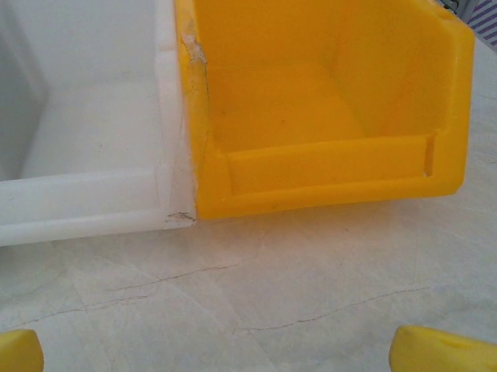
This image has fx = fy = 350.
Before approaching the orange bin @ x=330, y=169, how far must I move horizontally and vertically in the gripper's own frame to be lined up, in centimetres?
5.1 right, then 2.3 up
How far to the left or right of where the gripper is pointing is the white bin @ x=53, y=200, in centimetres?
7.0 left
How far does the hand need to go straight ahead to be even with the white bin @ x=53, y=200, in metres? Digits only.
0.072
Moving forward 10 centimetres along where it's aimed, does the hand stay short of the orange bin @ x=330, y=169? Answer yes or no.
No.
